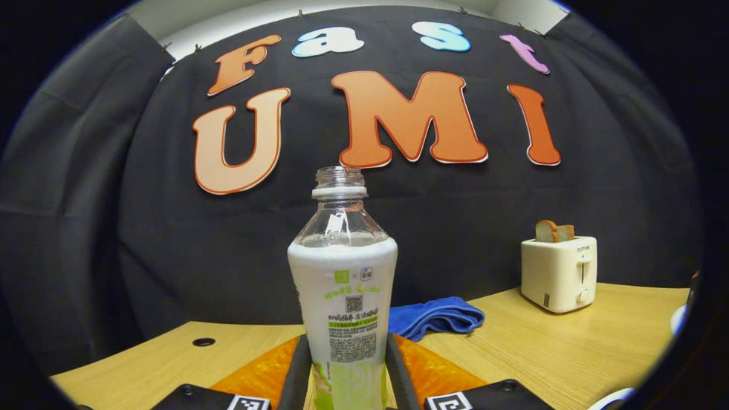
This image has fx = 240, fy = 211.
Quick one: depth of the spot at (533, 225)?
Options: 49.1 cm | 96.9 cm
49.1 cm
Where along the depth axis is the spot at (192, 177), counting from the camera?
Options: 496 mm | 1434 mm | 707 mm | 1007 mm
496 mm
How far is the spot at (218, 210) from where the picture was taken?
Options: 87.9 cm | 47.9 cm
47.9 cm
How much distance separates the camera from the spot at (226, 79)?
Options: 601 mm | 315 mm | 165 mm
601 mm
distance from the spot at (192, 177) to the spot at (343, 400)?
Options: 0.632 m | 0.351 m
0.632 m
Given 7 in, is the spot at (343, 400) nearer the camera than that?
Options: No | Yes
Yes
